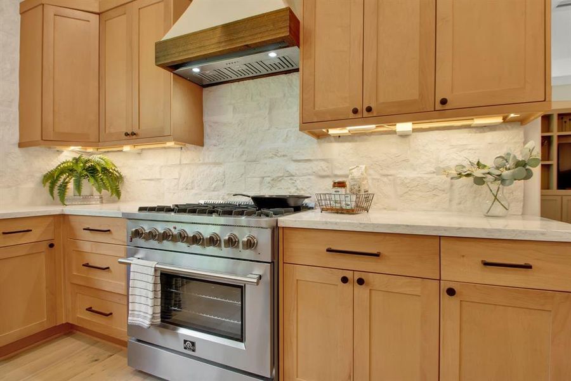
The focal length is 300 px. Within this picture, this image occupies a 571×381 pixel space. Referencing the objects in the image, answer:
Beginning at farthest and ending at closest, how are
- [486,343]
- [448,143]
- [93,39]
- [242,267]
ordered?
[93,39] > [448,143] > [242,267] > [486,343]

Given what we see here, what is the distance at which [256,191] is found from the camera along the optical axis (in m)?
2.22

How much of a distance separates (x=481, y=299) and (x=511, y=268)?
0.51 feet

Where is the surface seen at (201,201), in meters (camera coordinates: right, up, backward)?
(-0.61, -0.08, -2.18)

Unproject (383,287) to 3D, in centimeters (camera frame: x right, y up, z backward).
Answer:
(41, -41, -127)

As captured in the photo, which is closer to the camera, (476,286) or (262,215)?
(476,286)

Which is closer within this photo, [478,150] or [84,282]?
[478,150]

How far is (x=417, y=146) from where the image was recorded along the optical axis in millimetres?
1804

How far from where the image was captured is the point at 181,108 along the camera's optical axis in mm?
2199

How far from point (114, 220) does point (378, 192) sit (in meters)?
1.67

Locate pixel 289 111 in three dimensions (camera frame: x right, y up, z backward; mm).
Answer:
(29, 554, -2119)

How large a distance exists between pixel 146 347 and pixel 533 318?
6.01 ft

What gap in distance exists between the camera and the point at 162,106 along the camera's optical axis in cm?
216

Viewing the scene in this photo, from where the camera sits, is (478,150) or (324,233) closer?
(324,233)

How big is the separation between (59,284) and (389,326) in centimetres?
219

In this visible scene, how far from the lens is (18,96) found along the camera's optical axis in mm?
2436

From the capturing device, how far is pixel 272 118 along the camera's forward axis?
2.18 metres

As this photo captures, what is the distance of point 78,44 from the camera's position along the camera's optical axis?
7.87ft

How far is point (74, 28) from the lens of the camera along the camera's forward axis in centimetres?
238

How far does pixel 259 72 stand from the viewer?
210 cm

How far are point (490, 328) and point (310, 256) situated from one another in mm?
733

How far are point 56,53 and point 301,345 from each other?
108 inches

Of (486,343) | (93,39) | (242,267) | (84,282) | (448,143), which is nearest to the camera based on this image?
(486,343)
